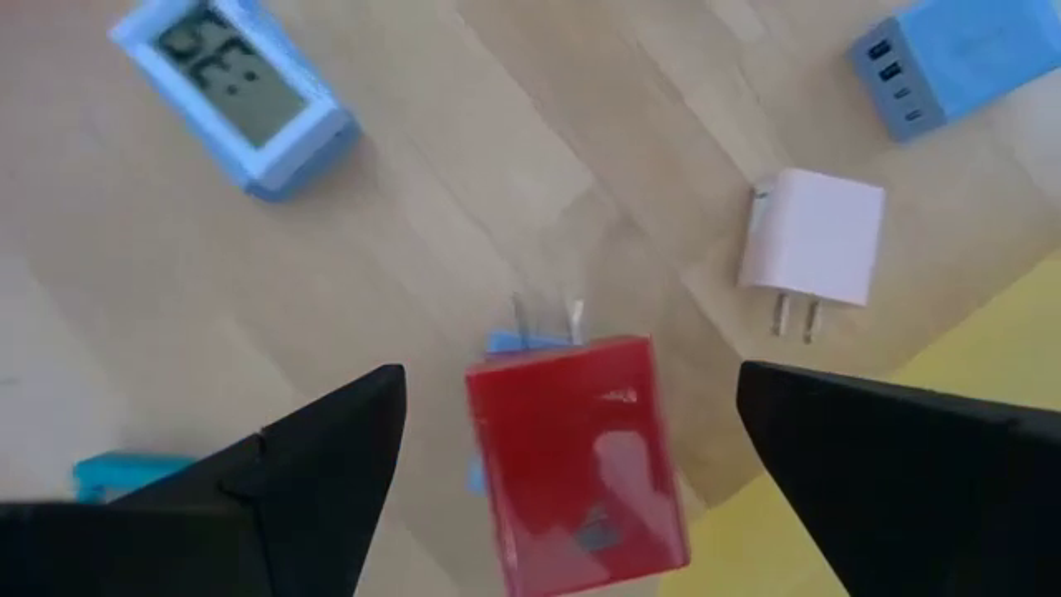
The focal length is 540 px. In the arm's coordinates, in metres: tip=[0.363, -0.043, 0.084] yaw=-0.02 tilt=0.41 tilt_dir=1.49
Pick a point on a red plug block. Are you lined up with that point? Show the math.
Red plug block: at (579, 456)
Spot straight below the gripper: (572, 378)
Error right in the picture ≈ 0.001 m
Error up in the picture ≈ -0.018 m
Picture right, in the arm's axes = (cos(yaw), sin(yaw)) = (cos(-0.02), sin(-0.02)) = (1.000, -0.020)
Picture up, in the arm's axes = (-sin(yaw), cos(yaw)) = (0.020, 1.000)
Move = error right × picture right + error up × picture up = 0.001 × (1.000, -0.020) + (-0.018) × (0.020, 1.000) = (0.001, -0.018) m
Target = tip + move = (0.363, -0.043) + (0.001, -0.018) = (0.364, -0.061) m
Length of the move = √(0.001² + (-0.018)²) = 0.018 m
Lined up (within 0.02 m)? 0.018 < 0.02, so yes
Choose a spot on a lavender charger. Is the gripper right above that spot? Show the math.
Lavender charger: at (818, 237)
Spot straight below the gripper: (572, 378)
Error right in the picture ≈ 0.091 m
Error up in the picture ≈ 0.043 m
Picture right, in the arm's axes = (cos(yaw), sin(yaw)) = (cos(-0.02), sin(-0.02)) = (1.000, -0.020)
Picture up, in the arm's axes = (-sin(yaw), cos(yaw)) = (0.020, 1.000)
Move = error right × picture right + error up × picture up = 0.091 × (1.000, -0.020) + 0.043 × (0.020, 1.000) = (0.092, 0.041) m
Target = tip + move = (0.363, -0.043) + (0.092, 0.041) = (0.455, -0.002) m
Length of the move = √(0.092² + 0.041²) = 0.101 m
Lined up (within 0.02 m)? 0.101 ≥ 0.02, so no
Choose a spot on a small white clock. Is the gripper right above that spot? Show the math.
Small white clock: at (236, 87)
Spot straight below the gripper: (572, 378)
Error right in the picture ≈ -0.101 m
Error up in the picture ≈ 0.085 m
Picture right, in the arm's axes = (cos(yaw), sin(yaw)) = (cos(-0.02), sin(-0.02)) = (1.000, -0.020)
Picture up, in the arm's axes = (-sin(yaw), cos(yaw)) = (0.020, 1.000)
Move = error right × picture right + error up × picture up = -0.101 × (1.000, -0.020) + 0.085 × (0.020, 1.000) = (-0.099, 0.087) m
Target = tip + move = (0.363, -0.043) + (-0.099, 0.087) = (0.264, 0.044) m
Length of the move = √((-0.099)² + 0.087²) = 0.132 m
Lined up (within 0.02 m)? 0.132 ≥ 0.02, so no
